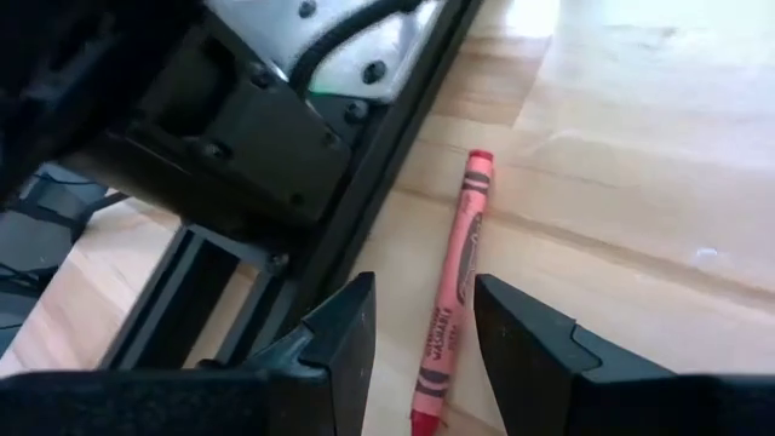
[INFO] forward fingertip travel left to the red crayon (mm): 9
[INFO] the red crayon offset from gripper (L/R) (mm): right: 10
